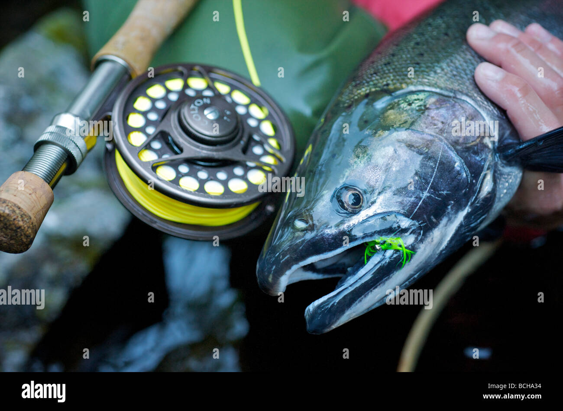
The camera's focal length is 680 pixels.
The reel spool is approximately 9.6 centimeters in width.
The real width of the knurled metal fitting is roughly 2.6 centimeters.
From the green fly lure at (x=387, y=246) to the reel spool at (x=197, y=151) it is 11.8 centimeters.
